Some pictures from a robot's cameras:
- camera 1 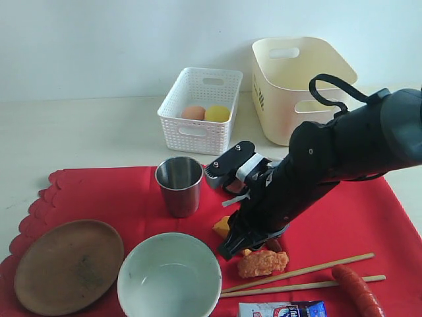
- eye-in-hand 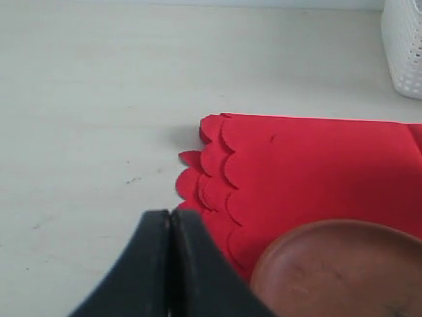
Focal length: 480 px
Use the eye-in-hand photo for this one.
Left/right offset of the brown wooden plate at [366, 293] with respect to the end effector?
4.6 inches right, more or less.

